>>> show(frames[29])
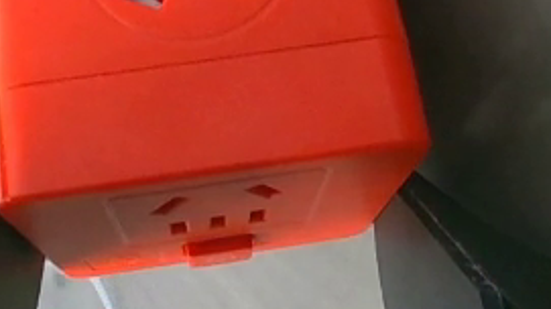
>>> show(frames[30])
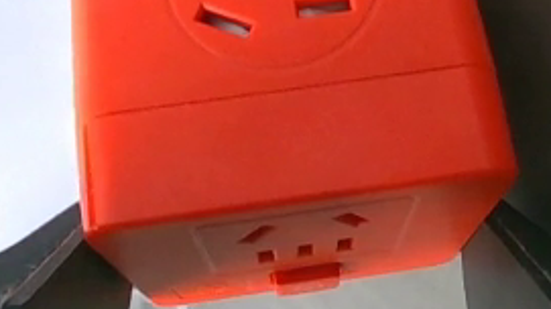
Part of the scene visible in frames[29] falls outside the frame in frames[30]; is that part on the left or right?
right

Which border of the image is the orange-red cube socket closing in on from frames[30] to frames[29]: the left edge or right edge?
left edge

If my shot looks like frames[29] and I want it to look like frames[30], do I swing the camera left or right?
left

